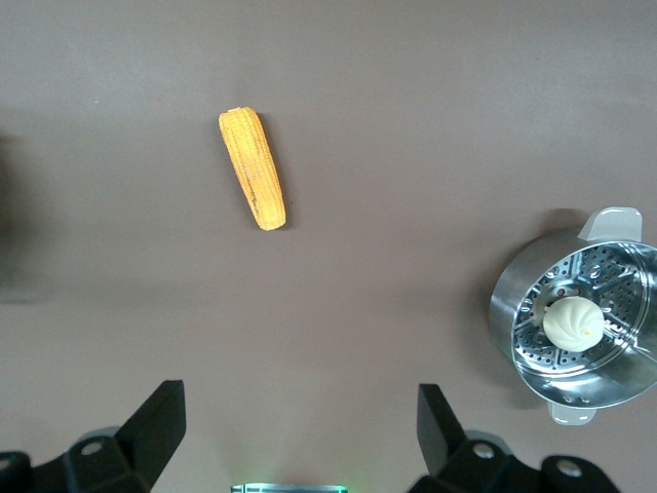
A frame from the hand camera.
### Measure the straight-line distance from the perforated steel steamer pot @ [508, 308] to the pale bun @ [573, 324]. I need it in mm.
That's roughly 102 mm.

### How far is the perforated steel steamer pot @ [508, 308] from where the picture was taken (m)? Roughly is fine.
I'd say 0.52 m.

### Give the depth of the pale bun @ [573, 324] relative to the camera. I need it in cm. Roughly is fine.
Depth: 54 cm.

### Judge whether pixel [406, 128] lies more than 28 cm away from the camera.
yes

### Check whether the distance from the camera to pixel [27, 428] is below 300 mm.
no

